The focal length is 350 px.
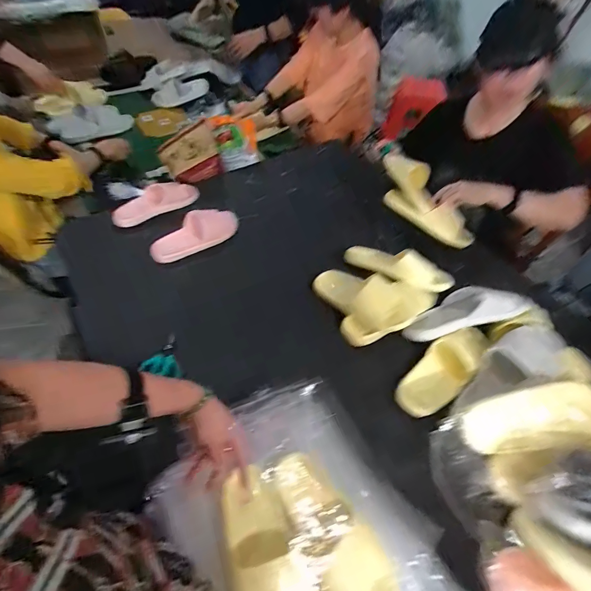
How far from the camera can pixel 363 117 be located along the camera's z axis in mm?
1545

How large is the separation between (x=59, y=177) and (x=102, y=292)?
1.403 feet

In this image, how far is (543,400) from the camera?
577 millimetres

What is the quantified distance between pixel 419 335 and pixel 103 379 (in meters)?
0.596

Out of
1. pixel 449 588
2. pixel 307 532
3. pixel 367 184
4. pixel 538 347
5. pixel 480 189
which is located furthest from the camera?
pixel 367 184

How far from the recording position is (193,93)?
63.27 inches

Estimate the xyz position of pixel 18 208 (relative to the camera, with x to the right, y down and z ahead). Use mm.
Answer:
(-829, -261, 1049)

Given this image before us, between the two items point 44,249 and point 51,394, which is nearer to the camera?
point 51,394

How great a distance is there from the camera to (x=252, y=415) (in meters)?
0.648

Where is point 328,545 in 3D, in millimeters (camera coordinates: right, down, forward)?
(44, 338, 476)

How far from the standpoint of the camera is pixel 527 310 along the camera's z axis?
30.04 inches

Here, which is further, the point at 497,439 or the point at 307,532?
the point at 497,439

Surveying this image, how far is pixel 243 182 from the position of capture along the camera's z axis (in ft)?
3.676

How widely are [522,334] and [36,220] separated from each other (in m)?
1.372

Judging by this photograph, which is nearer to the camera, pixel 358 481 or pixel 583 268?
pixel 358 481

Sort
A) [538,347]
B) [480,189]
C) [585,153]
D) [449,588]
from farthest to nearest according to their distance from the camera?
[585,153] → [480,189] → [538,347] → [449,588]

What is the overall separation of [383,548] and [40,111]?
201.4cm

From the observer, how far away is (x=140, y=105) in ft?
5.407

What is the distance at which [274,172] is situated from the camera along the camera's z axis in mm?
1136

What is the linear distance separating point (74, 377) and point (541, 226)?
3.481 ft

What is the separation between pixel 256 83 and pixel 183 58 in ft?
3.137

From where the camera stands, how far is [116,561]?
0.836 ft

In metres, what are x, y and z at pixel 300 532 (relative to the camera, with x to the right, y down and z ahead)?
(0.006, 0.311, 0.460)
